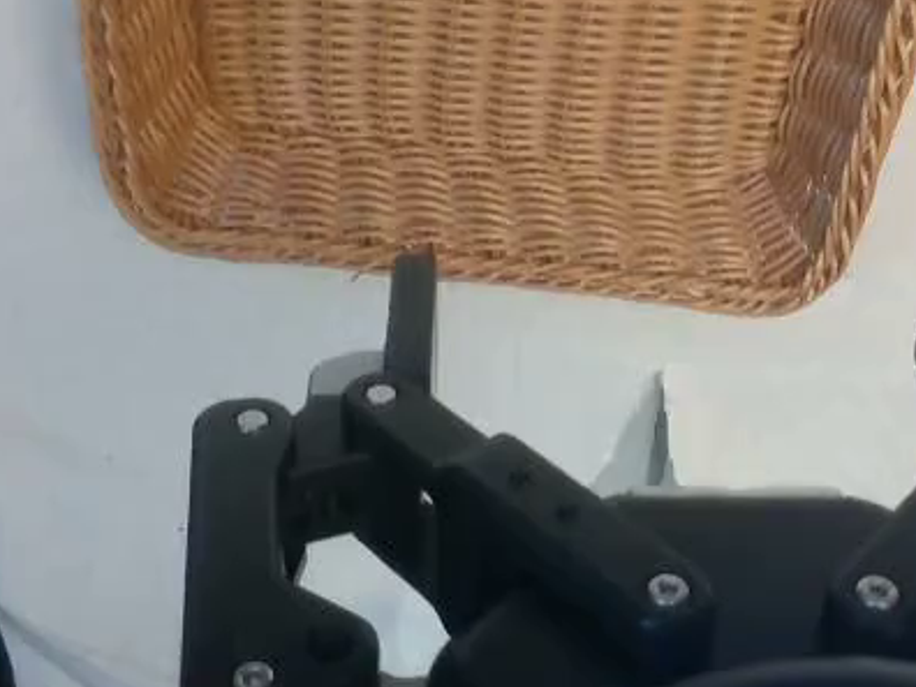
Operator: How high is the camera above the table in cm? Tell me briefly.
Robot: The camera is 52.9 centimetres above the table.
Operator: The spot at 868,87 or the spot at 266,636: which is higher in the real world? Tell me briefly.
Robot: Of the spot at 868,87 and the spot at 266,636, the spot at 266,636 is higher.
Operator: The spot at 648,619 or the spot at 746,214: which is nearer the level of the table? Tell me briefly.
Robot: The one that's lower is the spot at 746,214.
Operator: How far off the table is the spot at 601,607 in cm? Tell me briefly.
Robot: Measured up from the table, the spot at 601,607 is at 44.1 centimetres.
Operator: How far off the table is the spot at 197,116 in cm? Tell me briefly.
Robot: Measured up from the table, the spot at 197,116 is at 2.3 centimetres.
